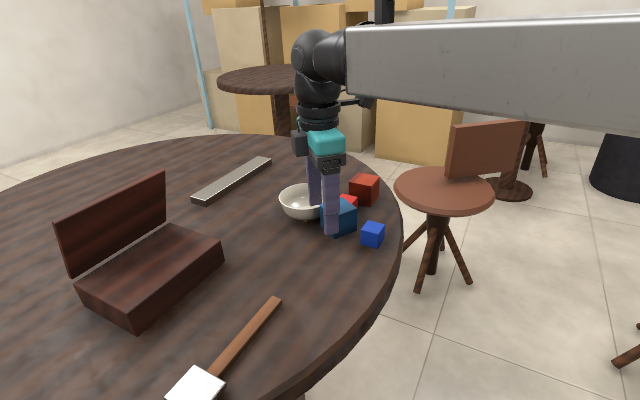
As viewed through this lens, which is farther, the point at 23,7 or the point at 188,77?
the point at 188,77

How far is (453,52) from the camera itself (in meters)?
0.31

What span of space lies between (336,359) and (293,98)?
2.55 metres

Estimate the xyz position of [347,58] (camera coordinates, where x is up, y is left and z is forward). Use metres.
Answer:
(0.166, -0.032, 0.409)

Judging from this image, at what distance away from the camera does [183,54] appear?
14.075 feet

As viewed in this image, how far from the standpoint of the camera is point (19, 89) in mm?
2953

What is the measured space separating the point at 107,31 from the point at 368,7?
2.69 metres

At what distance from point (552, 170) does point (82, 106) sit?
4165 mm

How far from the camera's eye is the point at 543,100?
0.874 feet

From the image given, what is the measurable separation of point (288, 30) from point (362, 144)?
3.476 feet

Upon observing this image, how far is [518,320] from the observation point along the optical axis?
54.91 inches

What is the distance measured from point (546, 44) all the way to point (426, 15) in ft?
7.84

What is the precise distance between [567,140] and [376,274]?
316.0cm

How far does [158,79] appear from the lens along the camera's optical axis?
4065 mm

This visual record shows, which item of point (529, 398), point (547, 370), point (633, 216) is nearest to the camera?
point (529, 398)

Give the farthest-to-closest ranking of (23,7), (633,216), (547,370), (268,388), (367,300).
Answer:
(23,7) → (633,216) → (547,370) → (367,300) → (268,388)

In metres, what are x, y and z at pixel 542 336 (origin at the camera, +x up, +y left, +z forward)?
(-0.520, -0.847, 1.326)

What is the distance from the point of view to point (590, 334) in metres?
1.32

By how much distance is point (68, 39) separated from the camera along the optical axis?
318.9 cm

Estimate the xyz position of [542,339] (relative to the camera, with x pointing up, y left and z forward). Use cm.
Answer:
(-52.7, -84.0, 131.5)

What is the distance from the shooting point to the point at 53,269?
0.58 metres

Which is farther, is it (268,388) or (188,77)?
(188,77)
